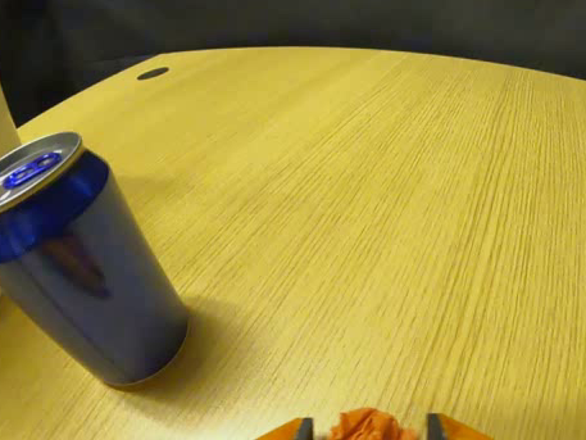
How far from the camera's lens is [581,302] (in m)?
0.16

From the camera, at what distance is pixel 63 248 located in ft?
0.38

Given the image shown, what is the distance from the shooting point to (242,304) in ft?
0.63

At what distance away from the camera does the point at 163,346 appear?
0.536 feet

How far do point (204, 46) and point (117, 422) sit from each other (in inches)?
31.05

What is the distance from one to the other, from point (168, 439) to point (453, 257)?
0.16 meters

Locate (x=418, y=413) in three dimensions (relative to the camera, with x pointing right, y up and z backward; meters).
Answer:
(0.044, -0.078, -0.131)

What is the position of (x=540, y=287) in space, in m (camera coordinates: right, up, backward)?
(0.115, -0.033, -0.170)

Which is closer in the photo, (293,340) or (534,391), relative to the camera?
(534,391)

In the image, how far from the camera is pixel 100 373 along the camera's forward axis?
0.15 metres

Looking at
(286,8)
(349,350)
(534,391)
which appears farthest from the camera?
(286,8)

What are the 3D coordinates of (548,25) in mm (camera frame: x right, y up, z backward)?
(328, 329, -451)

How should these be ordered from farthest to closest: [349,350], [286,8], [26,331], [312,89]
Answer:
[286,8], [312,89], [26,331], [349,350]

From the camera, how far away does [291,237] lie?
0.23 m

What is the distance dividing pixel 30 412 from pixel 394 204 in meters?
0.24

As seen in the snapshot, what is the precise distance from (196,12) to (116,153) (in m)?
0.52

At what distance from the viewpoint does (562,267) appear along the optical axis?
7.02 inches

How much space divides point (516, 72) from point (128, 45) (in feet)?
2.55

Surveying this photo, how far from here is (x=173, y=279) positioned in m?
0.21

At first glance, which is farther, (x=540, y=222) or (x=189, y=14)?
(x=189, y=14)

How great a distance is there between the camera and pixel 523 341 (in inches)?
5.82

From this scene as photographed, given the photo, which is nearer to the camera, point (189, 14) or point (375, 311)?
point (375, 311)

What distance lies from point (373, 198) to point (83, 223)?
171 millimetres
